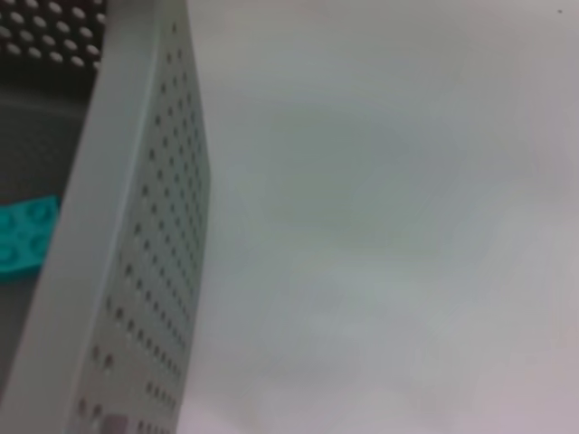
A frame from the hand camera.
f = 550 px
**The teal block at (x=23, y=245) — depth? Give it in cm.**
The camera is 22.9cm from the teal block at (x=23, y=245).

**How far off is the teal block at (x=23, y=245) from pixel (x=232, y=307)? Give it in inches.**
About 3.5in.

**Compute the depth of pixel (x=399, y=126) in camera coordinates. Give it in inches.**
Somewhere near 11.0in.

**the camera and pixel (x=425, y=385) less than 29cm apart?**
Yes

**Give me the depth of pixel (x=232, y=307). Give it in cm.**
Looks like 24.0cm.

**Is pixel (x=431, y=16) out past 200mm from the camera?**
Yes

